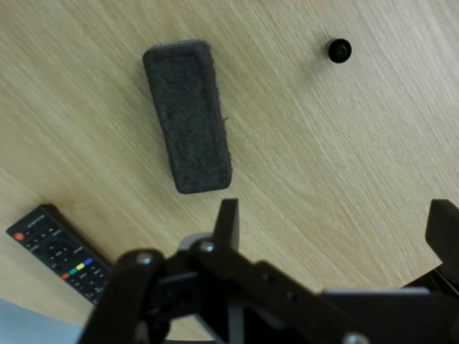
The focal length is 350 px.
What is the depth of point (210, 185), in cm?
31.6
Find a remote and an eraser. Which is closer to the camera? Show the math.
Remote: at (60, 255), depth: about 35.0 cm
Eraser: at (189, 120), depth: about 29.0 cm
Depths: 29.0 < 35.0
Closer to the camera: eraser
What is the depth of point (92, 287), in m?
0.372
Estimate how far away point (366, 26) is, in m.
0.285
